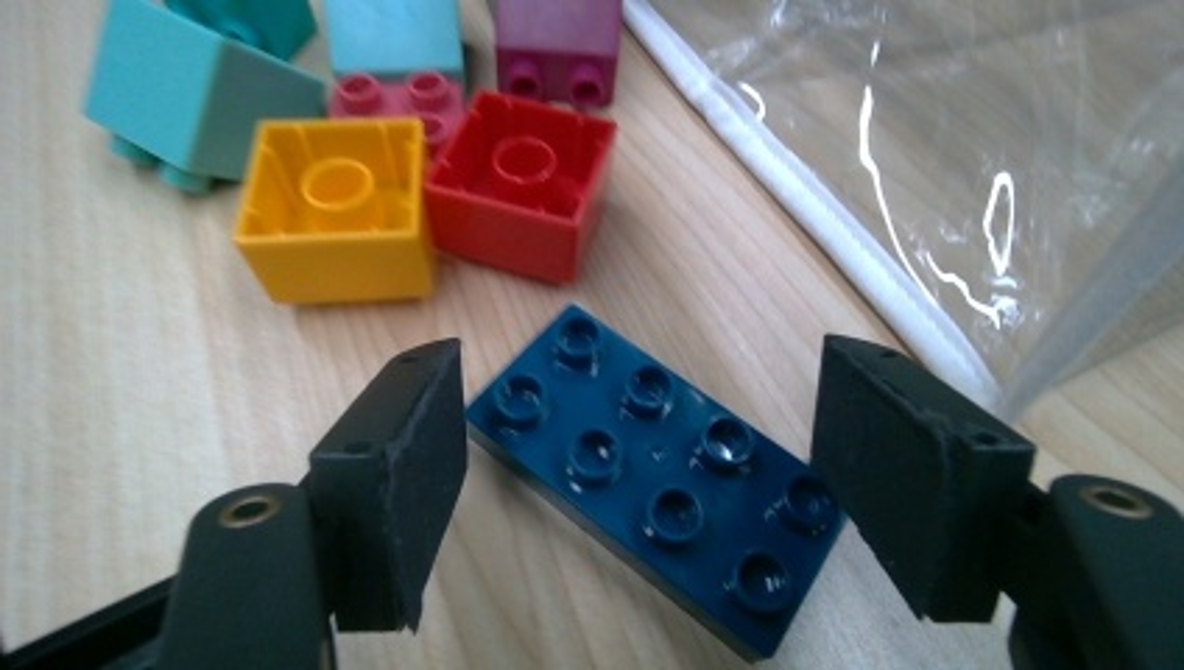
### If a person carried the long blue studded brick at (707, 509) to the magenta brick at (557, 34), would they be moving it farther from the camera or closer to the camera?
Farther

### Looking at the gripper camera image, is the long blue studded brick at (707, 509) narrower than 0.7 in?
No

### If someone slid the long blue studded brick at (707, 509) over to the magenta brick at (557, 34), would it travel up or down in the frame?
Up

